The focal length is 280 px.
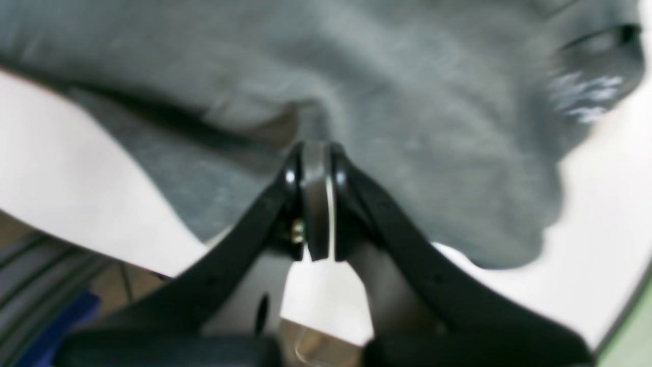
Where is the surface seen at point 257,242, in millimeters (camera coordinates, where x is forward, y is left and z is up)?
(68, 17, -14)

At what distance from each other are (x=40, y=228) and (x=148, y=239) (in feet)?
0.18

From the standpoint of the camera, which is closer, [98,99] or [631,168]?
[98,99]

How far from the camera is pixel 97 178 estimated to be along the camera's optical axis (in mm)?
149

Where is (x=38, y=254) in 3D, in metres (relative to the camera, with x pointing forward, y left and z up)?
(0.262, 0.276, -0.067)

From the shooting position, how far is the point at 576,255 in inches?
8.13

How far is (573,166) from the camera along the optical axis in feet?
0.62

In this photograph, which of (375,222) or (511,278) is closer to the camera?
(375,222)

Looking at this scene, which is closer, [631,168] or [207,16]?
[207,16]

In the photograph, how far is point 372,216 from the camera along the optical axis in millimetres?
77

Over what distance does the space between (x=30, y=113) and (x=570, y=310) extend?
0.38 metres

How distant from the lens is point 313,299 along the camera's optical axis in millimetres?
186

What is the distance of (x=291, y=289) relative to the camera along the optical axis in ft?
0.59

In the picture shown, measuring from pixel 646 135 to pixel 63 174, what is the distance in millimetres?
369

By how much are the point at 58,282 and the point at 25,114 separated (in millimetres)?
211

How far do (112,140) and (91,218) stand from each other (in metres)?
0.05

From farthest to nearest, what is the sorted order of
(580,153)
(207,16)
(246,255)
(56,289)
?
(56,289), (580,153), (207,16), (246,255)

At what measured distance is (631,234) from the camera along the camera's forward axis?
0.689ft

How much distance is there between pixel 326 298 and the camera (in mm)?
187

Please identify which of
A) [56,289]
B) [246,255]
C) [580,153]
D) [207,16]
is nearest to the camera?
[246,255]

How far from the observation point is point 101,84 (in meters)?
0.14

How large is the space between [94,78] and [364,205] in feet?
0.49

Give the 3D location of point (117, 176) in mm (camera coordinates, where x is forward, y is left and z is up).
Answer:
(150, 113, 4)
